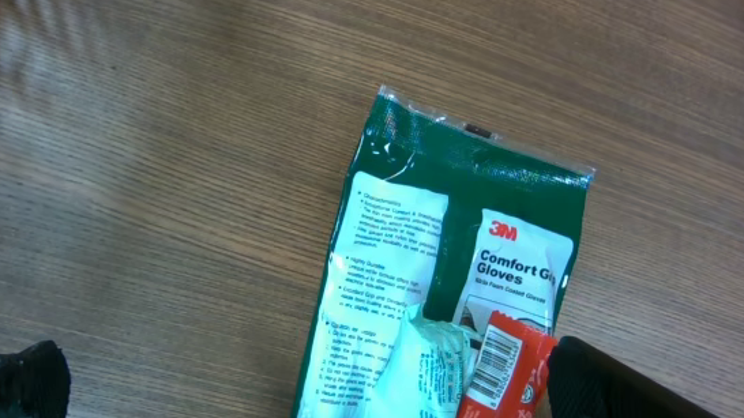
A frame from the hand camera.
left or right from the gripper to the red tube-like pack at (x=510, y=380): Right.
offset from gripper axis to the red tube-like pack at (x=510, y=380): 8.3 centimeters right, 7.6 centimeters down.
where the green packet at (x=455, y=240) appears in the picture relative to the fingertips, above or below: Above.
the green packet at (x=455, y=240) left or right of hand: Right.
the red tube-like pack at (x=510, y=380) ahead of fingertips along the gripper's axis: 6.6 centimeters.
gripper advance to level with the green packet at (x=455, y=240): 12.9 centimeters.
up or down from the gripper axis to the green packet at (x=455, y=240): Down.
